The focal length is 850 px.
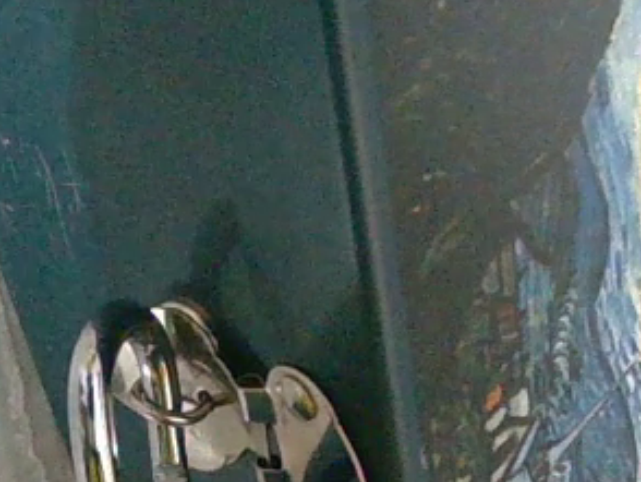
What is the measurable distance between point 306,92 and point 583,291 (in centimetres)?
4.8

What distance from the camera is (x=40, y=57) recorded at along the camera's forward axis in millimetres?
89

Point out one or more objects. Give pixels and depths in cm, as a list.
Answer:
- silver hasp [306,452]: 8.3 cm
- shackle [99,441]: 7.7 cm

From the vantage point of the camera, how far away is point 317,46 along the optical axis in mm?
65

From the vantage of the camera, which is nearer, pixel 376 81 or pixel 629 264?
pixel 376 81

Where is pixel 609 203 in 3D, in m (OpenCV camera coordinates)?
(0.031, -0.004, 0.100)

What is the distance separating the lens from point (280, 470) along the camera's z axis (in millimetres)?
88

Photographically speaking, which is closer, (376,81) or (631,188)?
(376,81)

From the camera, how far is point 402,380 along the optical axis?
0.076 meters

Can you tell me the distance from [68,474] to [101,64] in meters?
0.083

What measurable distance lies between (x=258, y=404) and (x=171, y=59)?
34 mm

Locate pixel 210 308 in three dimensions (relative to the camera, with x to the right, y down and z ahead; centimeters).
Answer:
(-1.1, 0.7, 8.6)

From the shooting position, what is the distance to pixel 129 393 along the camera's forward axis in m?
0.085

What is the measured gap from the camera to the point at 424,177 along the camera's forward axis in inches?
2.99

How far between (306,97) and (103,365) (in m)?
0.030

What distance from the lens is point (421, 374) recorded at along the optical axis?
0.263ft

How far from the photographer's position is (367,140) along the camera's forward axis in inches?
2.64
